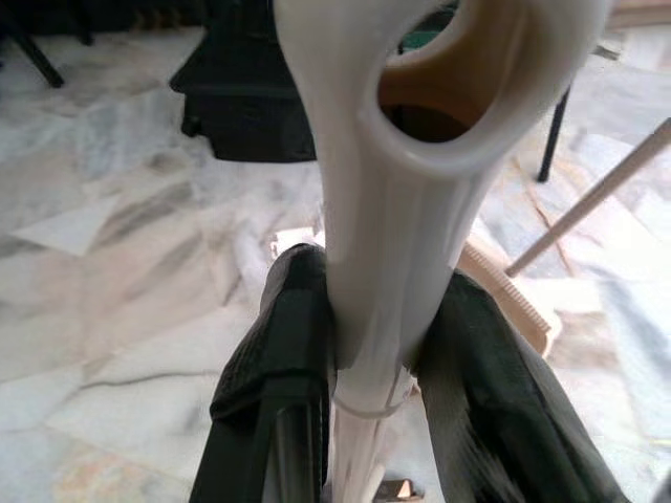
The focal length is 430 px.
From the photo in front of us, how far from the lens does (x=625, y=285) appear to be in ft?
2.766

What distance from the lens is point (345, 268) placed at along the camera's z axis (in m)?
0.068

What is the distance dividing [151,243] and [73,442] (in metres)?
0.430

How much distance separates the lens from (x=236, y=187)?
1.054 m

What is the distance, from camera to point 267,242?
3.126 feet

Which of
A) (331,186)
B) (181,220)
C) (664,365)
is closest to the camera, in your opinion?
(331,186)

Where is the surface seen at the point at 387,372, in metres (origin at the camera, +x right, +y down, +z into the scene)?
(0.010, 0.025, 0.084)

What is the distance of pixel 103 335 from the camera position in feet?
2.865

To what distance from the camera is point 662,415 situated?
0.716 meters

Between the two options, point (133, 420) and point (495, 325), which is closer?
point (495, 325)

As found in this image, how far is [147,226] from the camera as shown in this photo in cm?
101.4

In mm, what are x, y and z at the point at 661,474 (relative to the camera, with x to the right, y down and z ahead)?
(521, 365, 673)

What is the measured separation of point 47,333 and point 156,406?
31.2 centimetres

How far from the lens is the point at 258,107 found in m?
0.933

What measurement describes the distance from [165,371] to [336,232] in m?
0.864

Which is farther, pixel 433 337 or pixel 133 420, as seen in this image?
pixel 133 420

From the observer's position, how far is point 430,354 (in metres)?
0.079

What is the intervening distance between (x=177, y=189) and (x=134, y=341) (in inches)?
15.84

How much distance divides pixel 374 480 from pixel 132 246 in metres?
0.976

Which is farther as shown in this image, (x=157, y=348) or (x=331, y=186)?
(x=157, y=348)

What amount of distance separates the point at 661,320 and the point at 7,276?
1404 millimetres

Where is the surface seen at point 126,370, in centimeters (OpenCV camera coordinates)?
(-41.9, 24.3, 83.3)

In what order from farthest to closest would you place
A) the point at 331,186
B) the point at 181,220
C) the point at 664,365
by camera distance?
1. the point at 181,220
2. the point at 664,365
3. the point at 331,186
